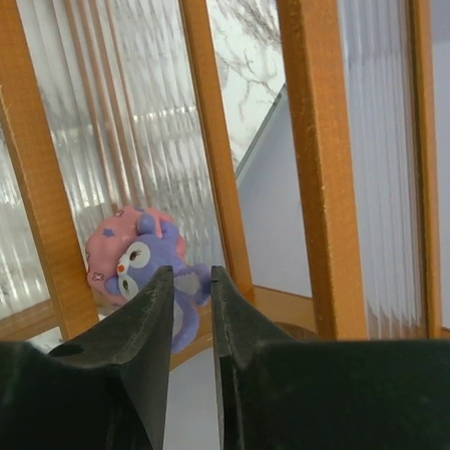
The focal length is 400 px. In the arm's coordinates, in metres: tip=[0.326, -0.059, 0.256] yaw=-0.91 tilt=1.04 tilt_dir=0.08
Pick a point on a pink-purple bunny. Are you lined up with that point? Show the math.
Pink-purple bunny: pixel (126, 256)
Going straight down, the gripper lands at: (117, 259)
Error right in the image ~ 0.003 m
Error up in the image ~ 0.001 m
Image right, in the arm's axes = (cos(yaw), sin(yaw)) = (cos(-0.91), sin(-0.91)) = (0.614, -0.790)
Image up, in the arm's axes = (-sin(yaw), cos(yaw)) = (0.790, 0.614)
Move = error right * image right + error up * image up = 0.003 * (0.614, -0.790) + 0.001 * (0.790, 0.614) = (0.003, -0.002) m
Target = tip + move = (0.326, -0.059) + (0.003, -0.002) = (0.329, -0.061) m
Length of the move = sqrt(0.003**2 + (-0.002)**2) = 0.004 m
Lined up (within 0.02 m)? 0.004 < 0.02, so yes
